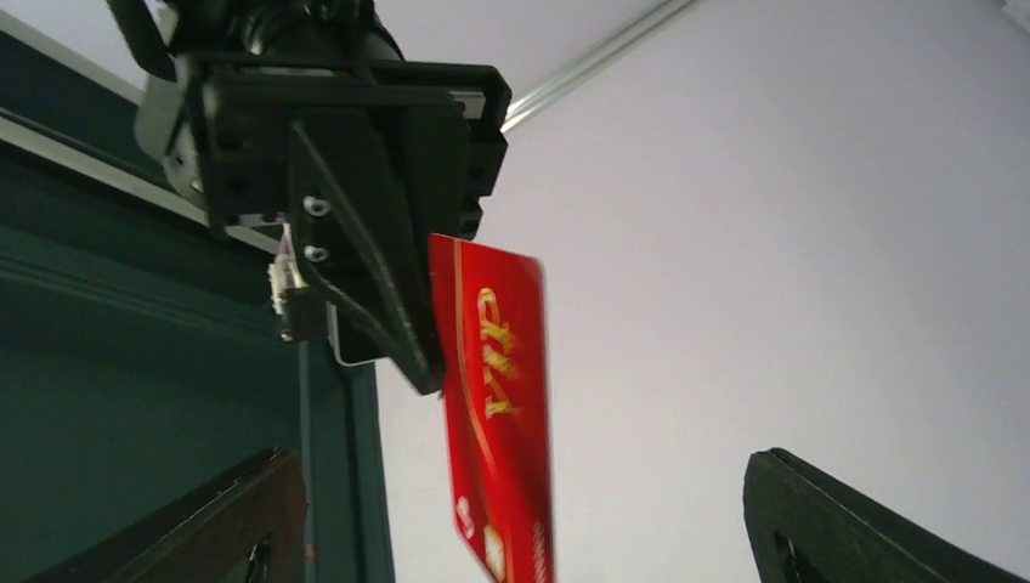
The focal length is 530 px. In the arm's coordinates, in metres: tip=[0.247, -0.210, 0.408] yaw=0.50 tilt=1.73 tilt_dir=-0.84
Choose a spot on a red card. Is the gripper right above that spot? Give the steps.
Red card: at (487, 279)
Going straight down, the gripper lands at: (527, 480)
Error right in the picture ≈ -0.025 m
Error up in the picture ≈ -0.026 m, after correcting for the viewing angle (in raw pixels, the point is above the landing spot)
Picture right, in the arm's axes = (cos(yaw), sin(yaw)) = (cos(0.50), sin(0.50)) = (0.878, 0.479)
Picture up, in the arm's axes = (-sin(yaw), cos(yaw)) = (-0.479, 0.878)
Move = error right × picture right + error up × picture up = -0.025 × (0.878, 0.479) + (-0.026) × (-0.479, 0.878) = (-0.009, -0.035) m
New position = tip + move = (0.247, -0.210) + (-0.009, -0.035) = (0.238, -0.245) m
Distance to move = √((-0.009)² + (-0.035)²) = 0.036 m
Lined up (within 0.02 m)? 0.036 ≥ 0.02, so no
